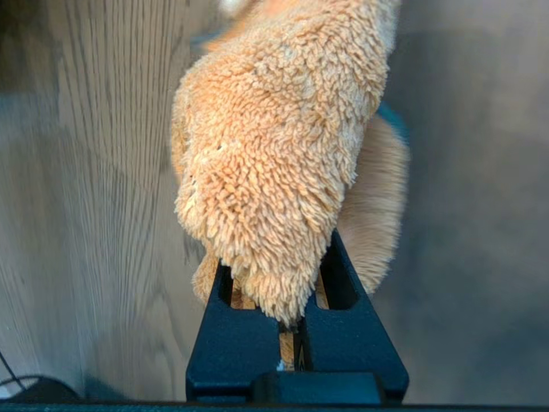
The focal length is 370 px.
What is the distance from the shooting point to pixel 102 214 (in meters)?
0.322

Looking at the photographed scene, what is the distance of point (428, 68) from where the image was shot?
0.451 ft

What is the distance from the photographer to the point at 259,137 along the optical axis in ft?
0.287

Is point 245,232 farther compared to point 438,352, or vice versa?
point 438,352

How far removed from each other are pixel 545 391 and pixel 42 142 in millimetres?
403

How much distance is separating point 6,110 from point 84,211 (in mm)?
145

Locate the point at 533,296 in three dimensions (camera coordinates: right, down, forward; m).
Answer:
(0.098, 0.034, 0.146)

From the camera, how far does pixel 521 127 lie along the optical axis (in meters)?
0.129

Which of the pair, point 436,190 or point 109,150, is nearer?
point 436,190

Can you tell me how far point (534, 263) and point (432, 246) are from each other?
35mm

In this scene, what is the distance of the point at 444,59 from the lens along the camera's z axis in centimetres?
13.4

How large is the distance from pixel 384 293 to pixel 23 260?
0.542m

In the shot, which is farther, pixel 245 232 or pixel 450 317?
pixel 450 317

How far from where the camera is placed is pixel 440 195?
0.152 meters

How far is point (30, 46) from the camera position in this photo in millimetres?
286

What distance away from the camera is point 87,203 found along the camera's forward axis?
0.330m

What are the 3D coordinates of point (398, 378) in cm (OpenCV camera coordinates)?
(2.3, 3.3, 7.1)

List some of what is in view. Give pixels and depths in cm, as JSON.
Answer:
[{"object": "cloth", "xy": [274, 149], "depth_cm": 8.7}]
